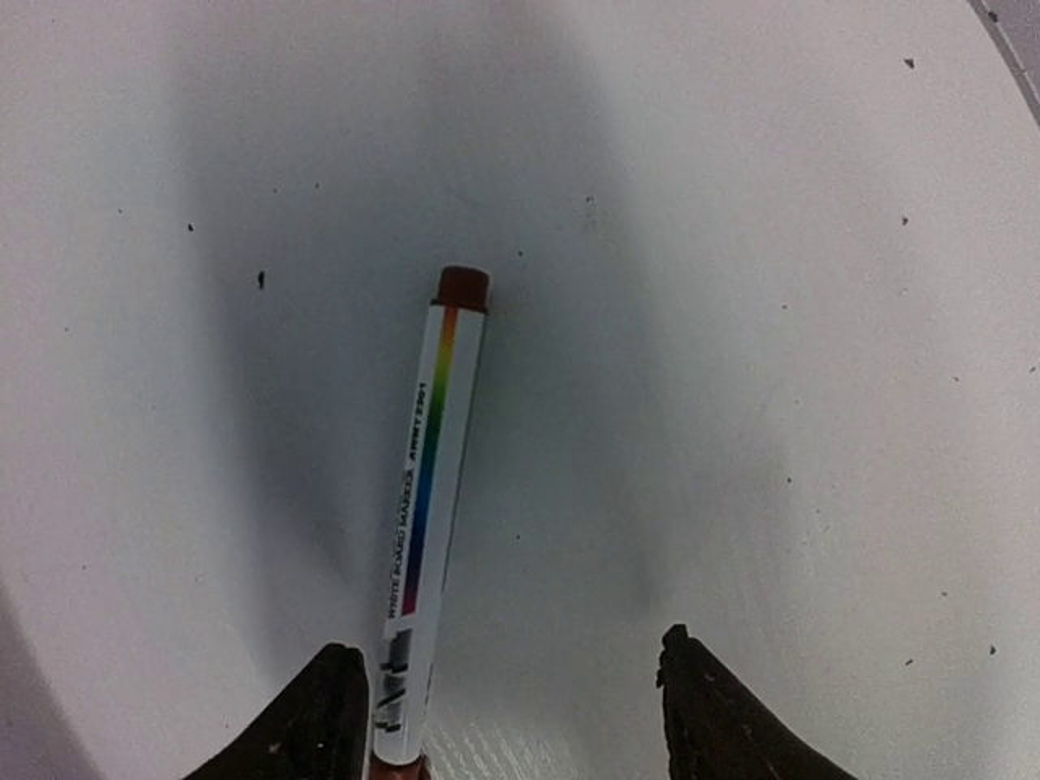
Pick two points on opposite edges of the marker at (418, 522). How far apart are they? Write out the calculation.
Real size ~ 1.0 cm
Endpoints: (395, 519), (450, 527)
Apparent size = sqrt((450 - 395)**2 + (527 - 519)**2) = 56 px
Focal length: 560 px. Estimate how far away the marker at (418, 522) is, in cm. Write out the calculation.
Depth = focal length * real size / apparent size = 560 * 1.0 / 56 = 10.0 cm
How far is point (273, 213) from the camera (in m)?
0.11
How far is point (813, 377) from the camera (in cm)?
10.2
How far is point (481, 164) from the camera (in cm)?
10.6
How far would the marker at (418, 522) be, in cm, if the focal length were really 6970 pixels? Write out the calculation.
Depth = focal length * real size / apparent size = 6970 * 1.0 / 56 = 124.5 cm
